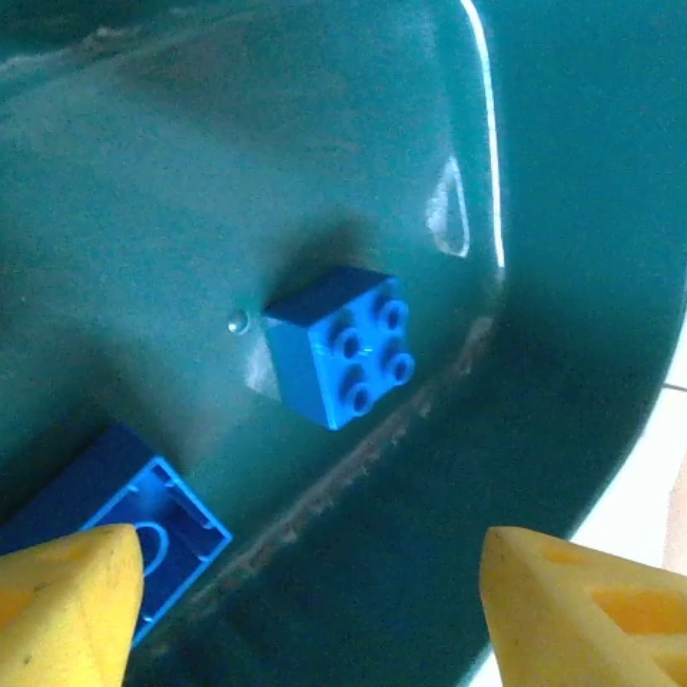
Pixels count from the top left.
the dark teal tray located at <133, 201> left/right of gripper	Left
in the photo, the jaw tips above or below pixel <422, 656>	Above
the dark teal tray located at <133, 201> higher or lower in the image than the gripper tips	Higher
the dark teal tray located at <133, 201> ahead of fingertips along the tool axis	2.0 in
